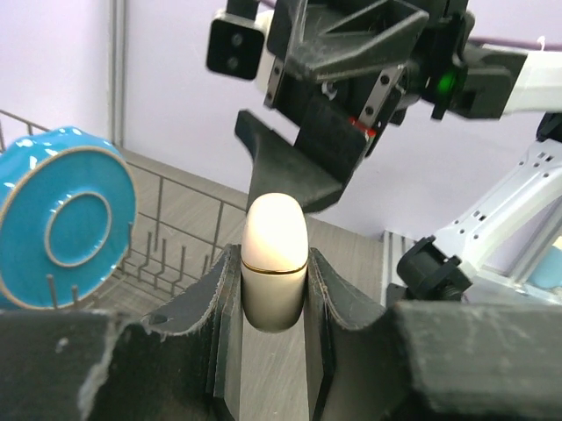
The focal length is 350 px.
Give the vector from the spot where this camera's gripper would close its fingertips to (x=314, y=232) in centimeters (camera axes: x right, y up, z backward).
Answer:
(7.3, -2.5, -57.9)

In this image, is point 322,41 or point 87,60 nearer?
point 322,41

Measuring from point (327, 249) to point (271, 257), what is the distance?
0.593 m

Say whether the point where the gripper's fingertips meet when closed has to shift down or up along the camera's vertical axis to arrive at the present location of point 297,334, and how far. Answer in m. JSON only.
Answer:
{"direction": "down", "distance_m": 0.151}

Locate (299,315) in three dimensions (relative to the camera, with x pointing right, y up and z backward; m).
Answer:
(0.006, -0.036, -0.120)

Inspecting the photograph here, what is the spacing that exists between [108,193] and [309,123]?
25.4 cm

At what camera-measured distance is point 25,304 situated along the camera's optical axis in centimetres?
31.0

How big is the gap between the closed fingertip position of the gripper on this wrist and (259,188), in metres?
0.060

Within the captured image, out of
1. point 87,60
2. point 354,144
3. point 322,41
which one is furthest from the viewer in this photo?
point 87,60

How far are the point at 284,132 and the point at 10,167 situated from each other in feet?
1.860

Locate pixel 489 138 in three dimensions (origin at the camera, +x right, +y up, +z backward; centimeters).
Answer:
(40.7, 14.6, -67.0)

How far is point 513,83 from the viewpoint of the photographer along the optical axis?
0.281 m

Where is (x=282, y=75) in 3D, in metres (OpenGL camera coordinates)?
(0.000, 0.098, -0.247)

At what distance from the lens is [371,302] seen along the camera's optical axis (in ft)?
0.283

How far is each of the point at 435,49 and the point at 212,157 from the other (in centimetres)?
65.1

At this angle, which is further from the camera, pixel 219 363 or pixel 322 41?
pixel 322 41

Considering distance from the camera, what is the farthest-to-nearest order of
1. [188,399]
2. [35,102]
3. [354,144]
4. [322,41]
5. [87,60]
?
[87,60], [35,102], [354,144], [322,41], [188,399]

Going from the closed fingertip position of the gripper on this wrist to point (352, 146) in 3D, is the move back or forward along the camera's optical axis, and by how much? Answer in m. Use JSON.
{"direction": "forward", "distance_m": 0.065}

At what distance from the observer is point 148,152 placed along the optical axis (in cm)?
90.1

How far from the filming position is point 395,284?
612mm

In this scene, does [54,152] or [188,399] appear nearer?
[188,399]

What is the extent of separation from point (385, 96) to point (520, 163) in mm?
352

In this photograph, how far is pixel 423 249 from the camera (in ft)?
1.559

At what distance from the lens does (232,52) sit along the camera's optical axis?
262 millimetres

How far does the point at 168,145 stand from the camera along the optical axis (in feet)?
2.878

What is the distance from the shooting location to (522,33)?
0.592 m

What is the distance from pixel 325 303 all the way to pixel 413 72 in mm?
235
